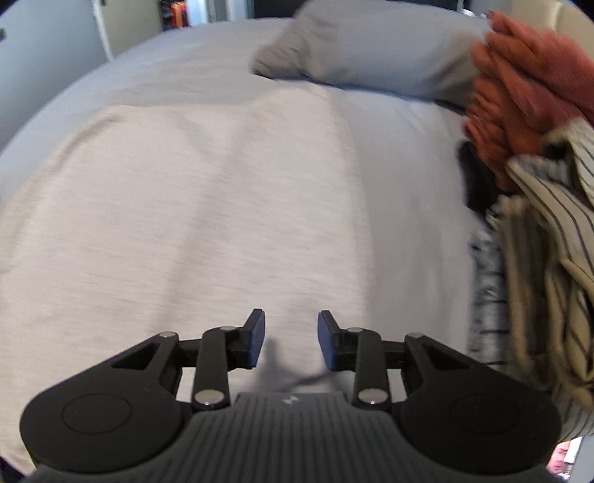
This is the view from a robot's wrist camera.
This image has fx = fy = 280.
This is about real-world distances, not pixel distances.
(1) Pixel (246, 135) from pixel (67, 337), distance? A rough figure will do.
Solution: 0.30 m.
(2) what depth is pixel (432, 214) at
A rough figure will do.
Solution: 0.25 m.
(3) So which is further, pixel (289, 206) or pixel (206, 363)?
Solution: Pixel (289, 206).
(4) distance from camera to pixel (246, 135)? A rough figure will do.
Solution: 0.32 m.
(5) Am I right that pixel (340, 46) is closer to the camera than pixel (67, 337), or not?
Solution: No.
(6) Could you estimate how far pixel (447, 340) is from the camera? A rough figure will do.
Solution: 0.18 m.
